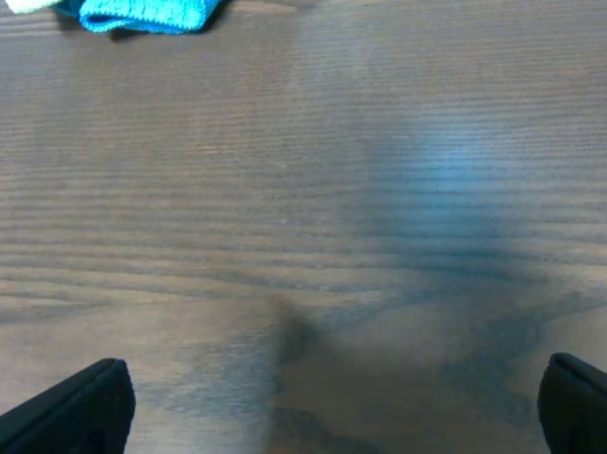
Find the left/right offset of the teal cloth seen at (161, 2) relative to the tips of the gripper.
3.8 inches left.

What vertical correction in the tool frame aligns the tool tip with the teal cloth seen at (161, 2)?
2.9 inches up.

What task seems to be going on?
Possibly handling a cloth

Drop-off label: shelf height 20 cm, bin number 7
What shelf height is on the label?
20 cm

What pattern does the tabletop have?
Streaky wood grain

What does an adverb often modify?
An adverb often modifies a verb, an adjective or another adverb.

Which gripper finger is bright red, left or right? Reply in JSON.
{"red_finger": null, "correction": "Neither finger is red; both are black."}

